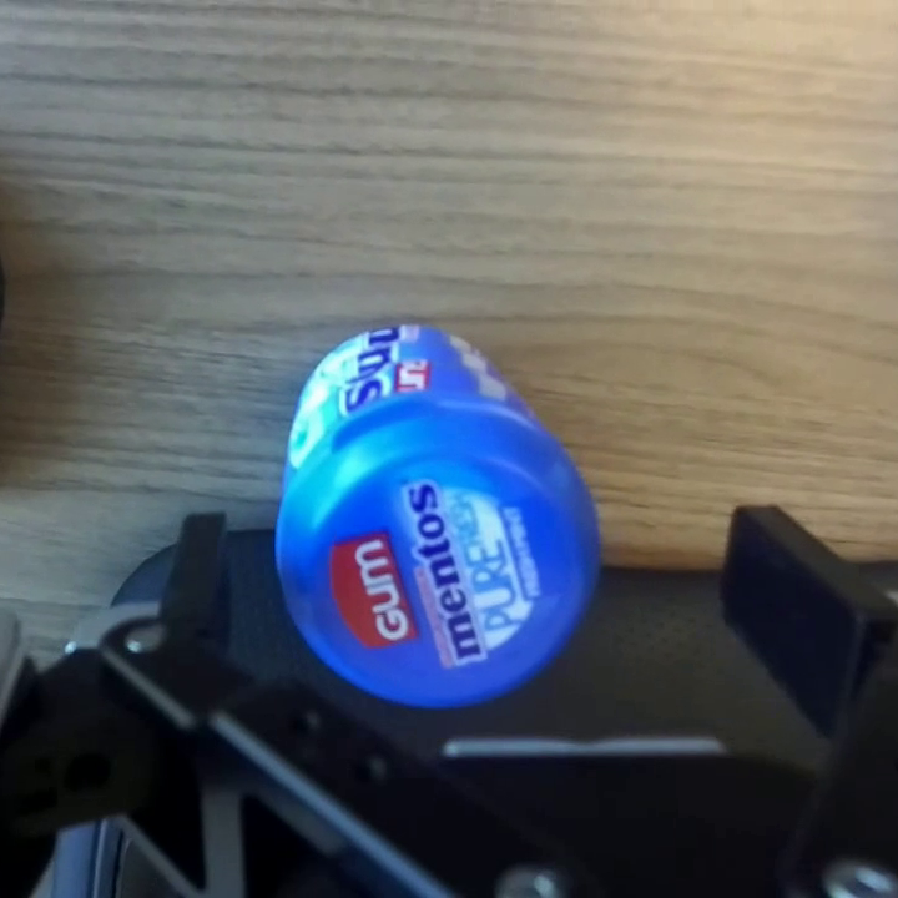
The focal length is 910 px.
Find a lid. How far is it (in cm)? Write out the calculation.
Location: (438, 563)
Opposite edges: (288, 603), (594, 517)
Span in the image = √((594 − 288)² + (603 − 517)²) = 318 px
True span ≈ 5.2 cm
Depth = focal length × true span / span in the image = 910 × 5.2 / 318 = 14.9 cm
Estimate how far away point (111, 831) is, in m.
0.248
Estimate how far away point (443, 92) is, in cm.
22.4
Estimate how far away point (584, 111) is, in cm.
22.4
